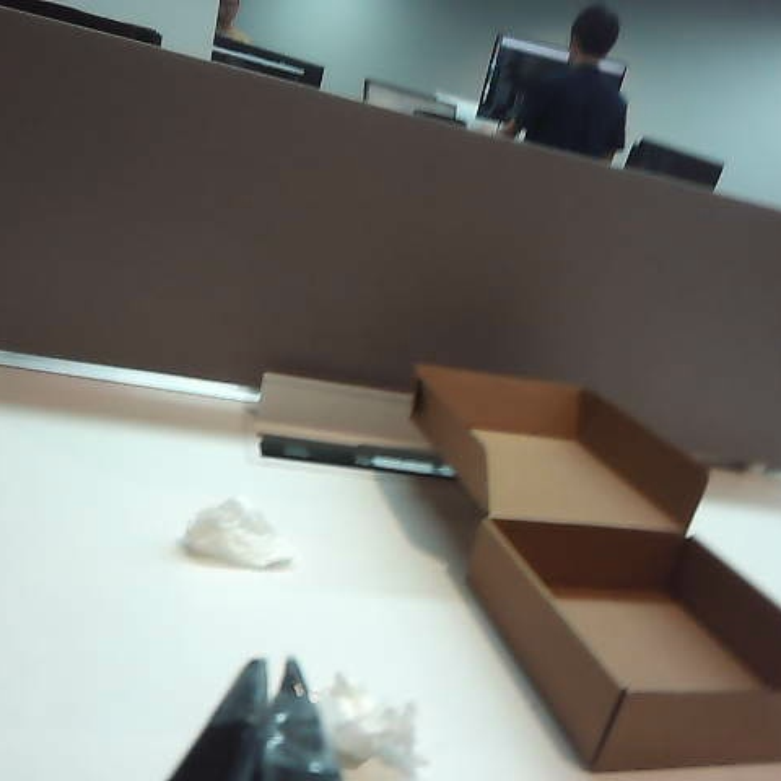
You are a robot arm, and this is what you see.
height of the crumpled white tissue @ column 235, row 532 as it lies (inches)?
1.3 inches
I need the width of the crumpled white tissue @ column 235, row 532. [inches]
1.8 inches
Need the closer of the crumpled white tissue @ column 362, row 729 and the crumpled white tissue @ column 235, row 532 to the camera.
The crumpled white tissue @ column 362, row 729
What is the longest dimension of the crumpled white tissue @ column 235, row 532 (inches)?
3.0 inches
